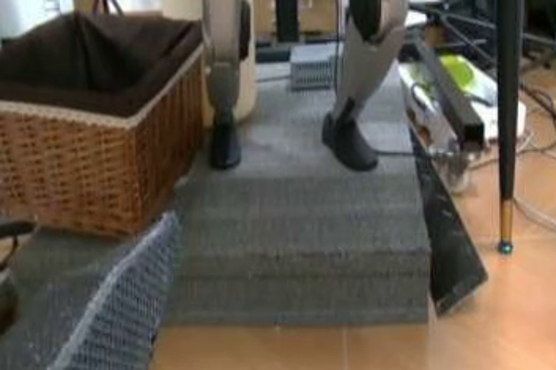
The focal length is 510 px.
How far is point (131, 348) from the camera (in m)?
0.095
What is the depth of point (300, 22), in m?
1.884
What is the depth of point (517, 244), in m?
1.048
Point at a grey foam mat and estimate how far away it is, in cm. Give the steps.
Position in the image: (304, 224)
Edge pixels: (175, 194), (419, 194)
Size in the image = 419 − 175 = 244 px
Actual size ≈ 48.6 cm
Distance = focal length × actual size ÷ size in the image = 510 × 48.6 ÷ 244 = 101.6 cm
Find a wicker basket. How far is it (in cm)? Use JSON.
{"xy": [77, 118], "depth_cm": 83.0}
